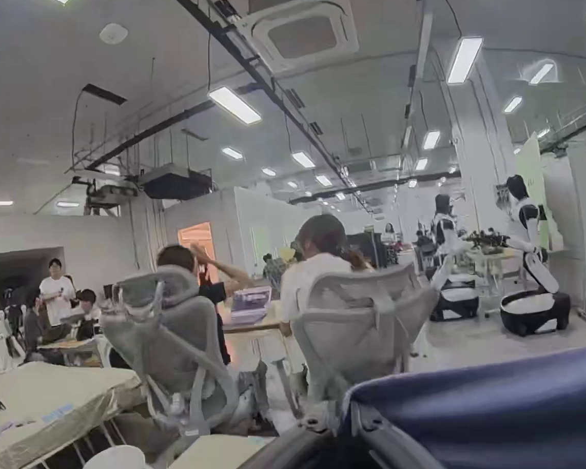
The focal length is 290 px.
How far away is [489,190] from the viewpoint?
4.665 metres

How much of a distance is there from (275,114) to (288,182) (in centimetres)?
226.9

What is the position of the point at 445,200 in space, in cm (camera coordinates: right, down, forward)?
(184.1, -47.2, 326.4)

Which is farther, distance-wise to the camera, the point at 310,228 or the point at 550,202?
the point at 550,202

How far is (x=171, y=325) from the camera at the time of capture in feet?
3.347

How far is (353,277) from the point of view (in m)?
0.811

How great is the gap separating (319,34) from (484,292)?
145.48 inches

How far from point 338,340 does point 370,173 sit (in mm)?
7985

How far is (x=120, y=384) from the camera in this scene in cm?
142.1

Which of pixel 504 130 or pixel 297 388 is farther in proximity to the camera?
pixel 504 130

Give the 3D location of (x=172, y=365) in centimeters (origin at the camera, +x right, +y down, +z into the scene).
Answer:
(-51.0, 50.8, 106.0)

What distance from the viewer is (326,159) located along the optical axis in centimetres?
763.8

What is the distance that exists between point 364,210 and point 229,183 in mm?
3730

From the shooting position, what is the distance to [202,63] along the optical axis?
471.0 centimetres

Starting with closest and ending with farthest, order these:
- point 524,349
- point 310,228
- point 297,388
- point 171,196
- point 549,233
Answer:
point 297,388 < point 310,228 < point 524,349 < point 549,233 < point 171,196

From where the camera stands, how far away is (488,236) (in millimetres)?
2204

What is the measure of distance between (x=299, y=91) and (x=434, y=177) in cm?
404.2

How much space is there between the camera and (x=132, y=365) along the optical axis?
1076 millimetres

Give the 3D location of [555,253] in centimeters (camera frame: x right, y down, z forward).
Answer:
(295.2, 8.8, 240.0)

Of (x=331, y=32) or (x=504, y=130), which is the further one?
(x=504, y=130)

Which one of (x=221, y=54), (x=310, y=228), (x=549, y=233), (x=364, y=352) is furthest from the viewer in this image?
(x=221, y=54)

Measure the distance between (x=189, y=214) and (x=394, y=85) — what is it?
5.817 metres

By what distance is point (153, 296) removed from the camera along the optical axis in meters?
1.023
